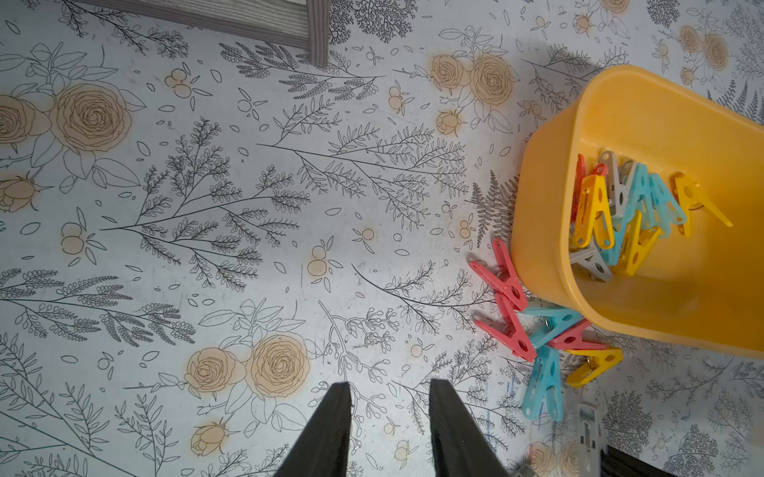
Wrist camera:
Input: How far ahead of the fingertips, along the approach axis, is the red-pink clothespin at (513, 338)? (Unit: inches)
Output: About 3.5 inches.
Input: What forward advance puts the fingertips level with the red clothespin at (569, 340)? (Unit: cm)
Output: About 10.2 centimetres along the axis.
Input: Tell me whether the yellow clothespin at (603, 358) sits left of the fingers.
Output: No
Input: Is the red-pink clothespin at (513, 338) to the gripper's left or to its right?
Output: Right, that's it.
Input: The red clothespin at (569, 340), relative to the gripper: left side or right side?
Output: Easy: right.
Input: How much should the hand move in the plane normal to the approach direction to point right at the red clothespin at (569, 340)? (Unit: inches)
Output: Aligning the claw with the red clothespin at (569, 340) in the gripper's frame takes 6.1 inches right and 3.3 inches down.
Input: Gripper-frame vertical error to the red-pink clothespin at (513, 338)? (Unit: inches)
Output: Shift 2.8 inches down.
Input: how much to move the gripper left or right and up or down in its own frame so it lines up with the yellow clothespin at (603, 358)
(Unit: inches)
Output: The gripper should go 7.2 inches right and 3.9 inches down.
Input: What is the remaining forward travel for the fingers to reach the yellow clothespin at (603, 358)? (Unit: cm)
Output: Estimated 9.5 centimetres.
